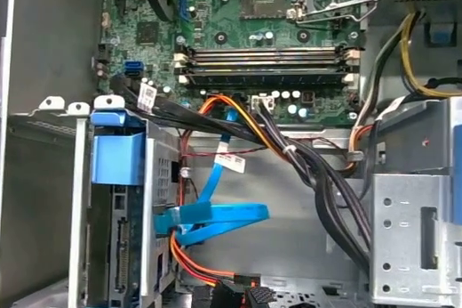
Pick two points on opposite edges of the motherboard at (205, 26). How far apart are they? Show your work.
Physical size ~ 24.3 cm
Endpoints: (102, 16), (361, 41)
Apparent size = sqrt((361 - 102)**2 + (41 - 16)**2) = 260 px
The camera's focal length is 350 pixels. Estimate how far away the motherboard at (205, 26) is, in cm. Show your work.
Depth = focal length * physical size / apparent size = 350 * 24.3 / 260 = 32.7 cm
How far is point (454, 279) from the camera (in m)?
0.16
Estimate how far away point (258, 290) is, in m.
0.15
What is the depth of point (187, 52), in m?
0.32
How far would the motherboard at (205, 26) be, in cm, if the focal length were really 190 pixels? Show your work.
Depth = focal length * physical size / apparent size = 190 * 24.3 / 260 = 17.8 cm
